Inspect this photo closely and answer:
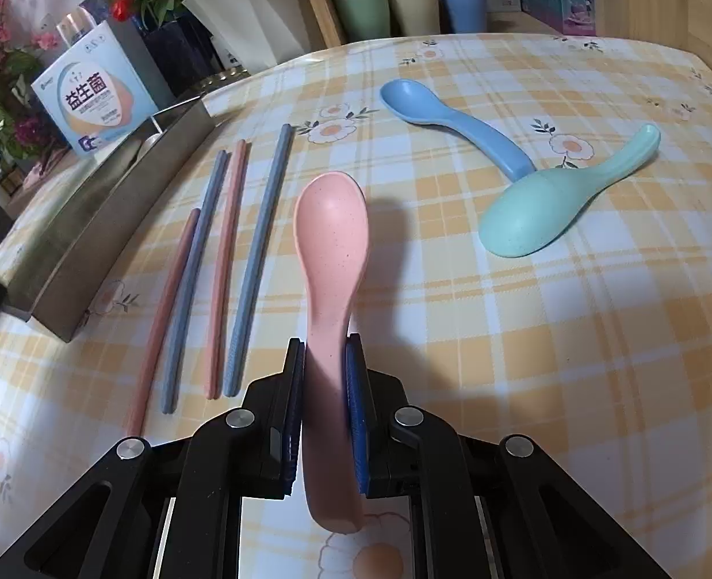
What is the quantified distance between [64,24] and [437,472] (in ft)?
3.04

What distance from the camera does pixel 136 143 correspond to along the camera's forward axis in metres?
0.32

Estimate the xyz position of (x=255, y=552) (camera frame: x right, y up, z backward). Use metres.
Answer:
(-0.033, -0.094, -0.097)

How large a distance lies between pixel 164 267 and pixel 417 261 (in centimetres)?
15.7

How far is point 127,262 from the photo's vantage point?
0.727 feet

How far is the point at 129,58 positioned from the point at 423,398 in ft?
2.18

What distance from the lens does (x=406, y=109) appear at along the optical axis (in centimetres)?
22.9

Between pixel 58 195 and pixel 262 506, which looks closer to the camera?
pixel 262 506

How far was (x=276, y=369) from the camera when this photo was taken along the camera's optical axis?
0.14 meters

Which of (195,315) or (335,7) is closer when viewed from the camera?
(195,315)

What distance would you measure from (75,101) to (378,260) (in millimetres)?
723

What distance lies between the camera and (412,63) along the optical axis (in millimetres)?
314

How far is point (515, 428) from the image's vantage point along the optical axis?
105mm

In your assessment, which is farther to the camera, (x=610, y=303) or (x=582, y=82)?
(x=582, y=82)

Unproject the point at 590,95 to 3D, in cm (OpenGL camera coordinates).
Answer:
(19.9, 15.2, -21.3)

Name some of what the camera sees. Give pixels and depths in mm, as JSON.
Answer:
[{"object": "pink spoon", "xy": [332, 235], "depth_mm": 153}, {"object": "teal spoon", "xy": [554, 206], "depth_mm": 135}, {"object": "blue spoon", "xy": [450, 120], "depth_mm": 192}, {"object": "white flower pot", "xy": [249, 16], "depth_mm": 327}, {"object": "box", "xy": [96, 105], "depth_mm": 481}]

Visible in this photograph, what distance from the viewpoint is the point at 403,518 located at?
98 millimetres

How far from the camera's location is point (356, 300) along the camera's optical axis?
0.508 ft
